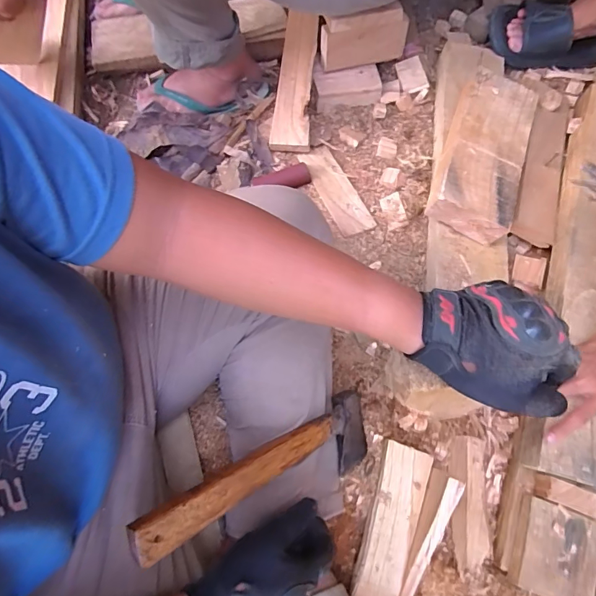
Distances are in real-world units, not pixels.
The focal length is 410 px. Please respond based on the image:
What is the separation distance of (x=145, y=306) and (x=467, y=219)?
1.550 feet

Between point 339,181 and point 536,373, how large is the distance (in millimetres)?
523

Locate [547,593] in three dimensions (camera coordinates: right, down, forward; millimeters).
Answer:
(298, 353, 487)

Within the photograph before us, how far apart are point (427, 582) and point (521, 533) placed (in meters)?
0.142

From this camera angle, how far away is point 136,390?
48.8cm

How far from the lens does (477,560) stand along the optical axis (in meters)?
0.515

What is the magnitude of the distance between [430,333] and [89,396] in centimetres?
29.1

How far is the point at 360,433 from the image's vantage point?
23.13 inches

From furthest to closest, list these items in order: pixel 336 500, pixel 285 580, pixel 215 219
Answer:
pixel 336 500
pixel 285 580
pixel 215 219

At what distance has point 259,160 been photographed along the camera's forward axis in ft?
2.489

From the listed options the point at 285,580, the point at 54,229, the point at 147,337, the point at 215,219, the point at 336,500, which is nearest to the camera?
the point at 54,229

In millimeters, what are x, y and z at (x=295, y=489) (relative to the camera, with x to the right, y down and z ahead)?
(-4, 254, 548)

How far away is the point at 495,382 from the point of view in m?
0.317

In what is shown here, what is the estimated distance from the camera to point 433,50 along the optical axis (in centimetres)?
84.9

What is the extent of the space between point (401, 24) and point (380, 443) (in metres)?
0.726

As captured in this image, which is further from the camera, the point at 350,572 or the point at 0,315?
the point at 350,572

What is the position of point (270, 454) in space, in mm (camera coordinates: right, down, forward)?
(-32, 183, 483)

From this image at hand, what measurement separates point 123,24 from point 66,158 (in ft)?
2.615

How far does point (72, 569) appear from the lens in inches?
16.56

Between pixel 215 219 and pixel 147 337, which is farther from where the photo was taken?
pixel 147 337

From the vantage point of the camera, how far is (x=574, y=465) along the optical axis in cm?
50.5

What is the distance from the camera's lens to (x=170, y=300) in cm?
50.3

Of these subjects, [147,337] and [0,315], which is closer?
[0,315]
